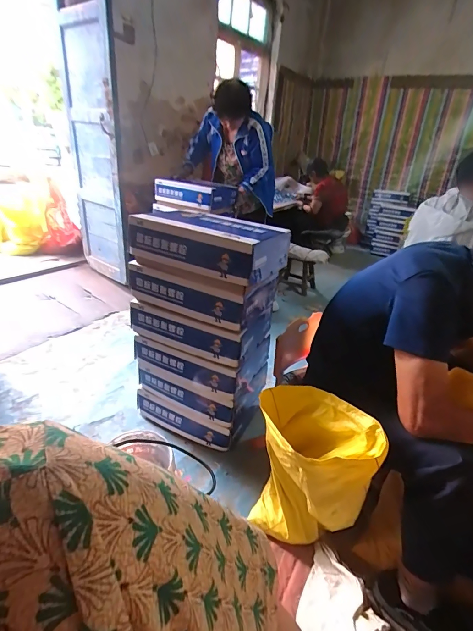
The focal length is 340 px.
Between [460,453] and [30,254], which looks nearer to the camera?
[460,453]

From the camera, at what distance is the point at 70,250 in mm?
2406

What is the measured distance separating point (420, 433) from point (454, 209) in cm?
116.6

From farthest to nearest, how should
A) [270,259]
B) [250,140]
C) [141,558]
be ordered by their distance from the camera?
[250,140], [270,259], [141,558]

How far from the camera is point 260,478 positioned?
1183 mm

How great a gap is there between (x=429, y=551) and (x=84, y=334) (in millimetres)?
1708

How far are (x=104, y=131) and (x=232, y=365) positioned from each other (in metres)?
1.612

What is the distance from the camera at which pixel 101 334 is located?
1.838 meters

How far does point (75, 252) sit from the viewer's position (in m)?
2.414

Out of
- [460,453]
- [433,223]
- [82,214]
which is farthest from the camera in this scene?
[82,214]

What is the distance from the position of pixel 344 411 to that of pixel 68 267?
6.965 ft

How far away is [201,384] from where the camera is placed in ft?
3.598

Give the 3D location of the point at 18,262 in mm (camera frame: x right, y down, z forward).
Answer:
(-1571, -384, 2424)

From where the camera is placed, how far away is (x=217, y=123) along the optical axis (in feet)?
5.776

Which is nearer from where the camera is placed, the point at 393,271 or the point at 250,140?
the point at 393,271

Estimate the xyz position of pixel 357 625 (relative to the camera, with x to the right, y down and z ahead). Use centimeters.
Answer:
(24.9, 63.6, 69.2)

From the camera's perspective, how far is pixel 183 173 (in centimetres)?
204.2

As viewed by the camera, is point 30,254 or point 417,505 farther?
point 30,254

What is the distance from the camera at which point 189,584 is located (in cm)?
15.8

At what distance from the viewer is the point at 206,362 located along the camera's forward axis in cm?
105.0

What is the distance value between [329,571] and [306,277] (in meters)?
1.866

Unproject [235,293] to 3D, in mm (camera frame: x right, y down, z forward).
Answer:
(-2, -59, 898)

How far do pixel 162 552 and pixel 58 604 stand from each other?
0.147ft
